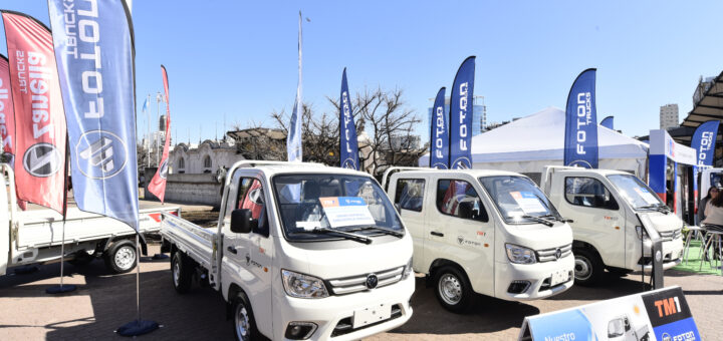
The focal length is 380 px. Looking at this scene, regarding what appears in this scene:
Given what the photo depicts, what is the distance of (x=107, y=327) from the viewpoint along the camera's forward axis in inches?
193

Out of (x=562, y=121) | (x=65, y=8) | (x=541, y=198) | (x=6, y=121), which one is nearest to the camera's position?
(x=65, y=8)

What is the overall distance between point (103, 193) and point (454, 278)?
15.1ft

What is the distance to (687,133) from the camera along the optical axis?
2938 cm

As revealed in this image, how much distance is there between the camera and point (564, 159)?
1073cm

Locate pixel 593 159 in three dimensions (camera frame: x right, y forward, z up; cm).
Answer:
(640, 1044, 29)

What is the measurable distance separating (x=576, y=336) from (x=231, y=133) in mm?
40295

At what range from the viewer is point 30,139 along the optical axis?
8.16 metres

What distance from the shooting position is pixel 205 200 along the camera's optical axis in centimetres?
2639

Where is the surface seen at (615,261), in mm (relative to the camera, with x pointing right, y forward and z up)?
(4260, 6367, -1527)

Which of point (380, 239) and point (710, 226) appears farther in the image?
point (710, 226)

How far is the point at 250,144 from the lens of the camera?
29.8 m

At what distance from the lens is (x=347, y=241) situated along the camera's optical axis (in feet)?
11.5

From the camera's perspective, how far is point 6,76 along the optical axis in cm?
969

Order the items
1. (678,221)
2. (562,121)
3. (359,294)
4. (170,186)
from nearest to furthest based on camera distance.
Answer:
(359,294) → (678,221) → (562,121) → (170,186)

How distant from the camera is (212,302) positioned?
5793 millimetres

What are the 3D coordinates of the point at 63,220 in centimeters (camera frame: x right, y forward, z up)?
(-502, 639, -84)

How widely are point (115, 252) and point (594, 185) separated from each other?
929cm

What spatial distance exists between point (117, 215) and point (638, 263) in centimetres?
774

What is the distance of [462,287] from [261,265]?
113 inches

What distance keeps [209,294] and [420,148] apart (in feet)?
74.0

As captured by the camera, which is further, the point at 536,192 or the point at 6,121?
the point at 6,121

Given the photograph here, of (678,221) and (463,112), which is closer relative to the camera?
(678,221)
